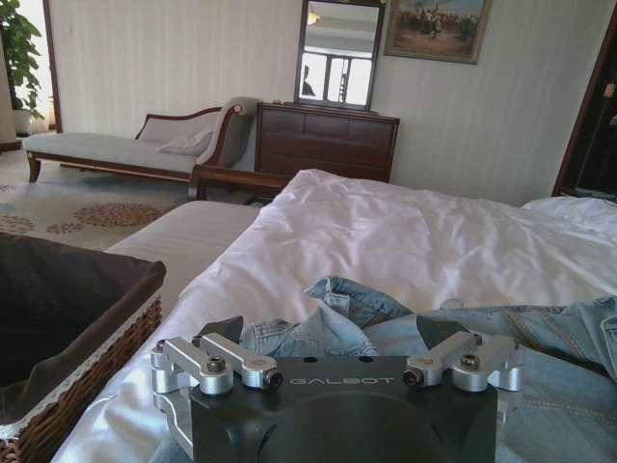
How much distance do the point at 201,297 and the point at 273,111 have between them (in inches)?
109.08

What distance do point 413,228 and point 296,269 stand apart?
47.6cm

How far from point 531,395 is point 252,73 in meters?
3.505

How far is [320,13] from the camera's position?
3.203m

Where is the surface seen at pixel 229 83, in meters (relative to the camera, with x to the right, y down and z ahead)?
(-0.744, -1.405, 3.486)

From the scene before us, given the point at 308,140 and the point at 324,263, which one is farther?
the point at 308,140

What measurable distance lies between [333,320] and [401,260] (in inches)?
15.72

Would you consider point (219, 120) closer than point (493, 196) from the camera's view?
Yes

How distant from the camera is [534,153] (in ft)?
11.221

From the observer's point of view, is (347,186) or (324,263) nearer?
(324,263)

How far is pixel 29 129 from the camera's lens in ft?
15.391

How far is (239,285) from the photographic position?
2.004 feet

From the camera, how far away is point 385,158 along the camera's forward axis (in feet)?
10.202

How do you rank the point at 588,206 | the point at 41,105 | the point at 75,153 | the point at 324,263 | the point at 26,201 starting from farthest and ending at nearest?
the point at 41,105 → the point at 75,153 → the point at 26,201 → the point at 588,206 → the point at 324,263

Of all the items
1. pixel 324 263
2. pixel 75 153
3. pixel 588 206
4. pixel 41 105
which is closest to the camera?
pixel 324 263

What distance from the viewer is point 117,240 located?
2.298 m

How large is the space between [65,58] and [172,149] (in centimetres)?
163.5

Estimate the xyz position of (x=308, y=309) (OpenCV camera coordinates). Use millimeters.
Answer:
(-3, 118, 615)

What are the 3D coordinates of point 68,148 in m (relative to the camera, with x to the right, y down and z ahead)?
(-1.978, -0.720, 3.081)

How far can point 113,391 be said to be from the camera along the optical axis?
40.5 cm

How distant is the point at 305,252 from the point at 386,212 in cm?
48.8

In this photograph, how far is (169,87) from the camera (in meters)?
3.546

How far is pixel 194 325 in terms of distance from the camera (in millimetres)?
477
